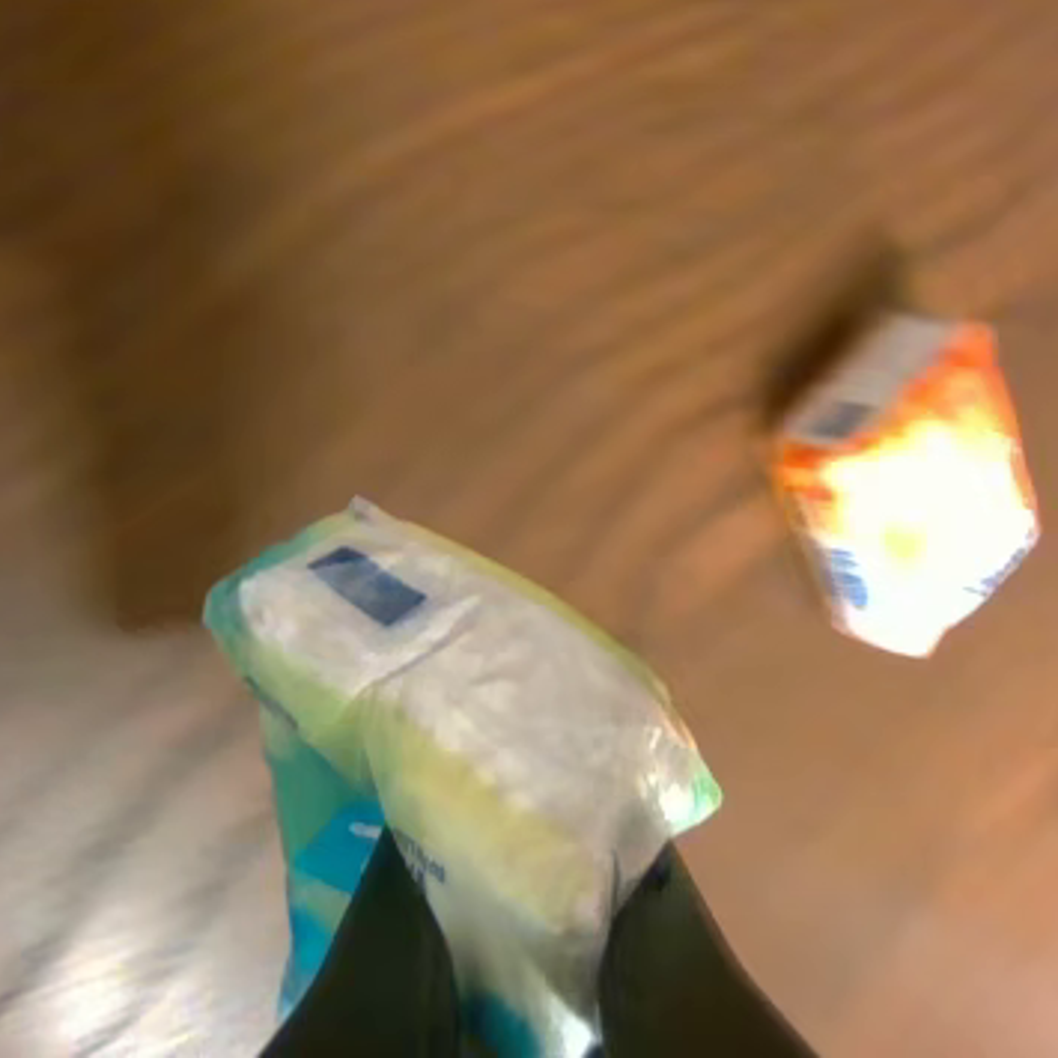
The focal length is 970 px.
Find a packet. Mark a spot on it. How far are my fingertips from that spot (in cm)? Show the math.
Where the fingertips would meet: at (487, 872), depth ~ 9.5 cm
Packet: at (898, 466), depth ~ 22.8 cm
Ahead = object depth - fingertip depth = 22.8 - 9.5 = 13.3 cm
Right of the fingertips ~ 9.7 cm
Down from the fingertips ~ -4.7 cm
Distance = sqrt(ahead**2 + right**2 + down**2) = sqrt(13.3**2 + 9.7**2 + (-4.7)**2) = 17.1 cm
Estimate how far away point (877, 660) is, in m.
0.29
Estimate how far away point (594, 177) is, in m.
0.19
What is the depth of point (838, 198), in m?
0.24
